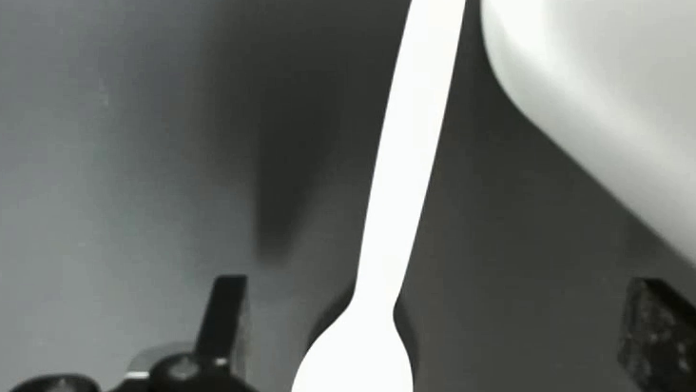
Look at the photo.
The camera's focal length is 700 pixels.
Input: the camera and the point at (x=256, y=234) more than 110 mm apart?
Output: Yes
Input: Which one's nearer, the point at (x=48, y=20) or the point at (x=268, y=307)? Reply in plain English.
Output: the point at (x=48, y=20)
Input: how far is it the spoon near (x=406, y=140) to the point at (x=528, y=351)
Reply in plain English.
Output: They're about 69 mm apart.
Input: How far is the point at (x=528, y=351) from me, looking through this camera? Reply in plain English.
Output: Close to 191 mm.
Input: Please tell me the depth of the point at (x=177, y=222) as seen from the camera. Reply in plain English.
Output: 173 mm.
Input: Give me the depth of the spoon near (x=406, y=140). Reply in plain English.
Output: I'd say 169 mm.
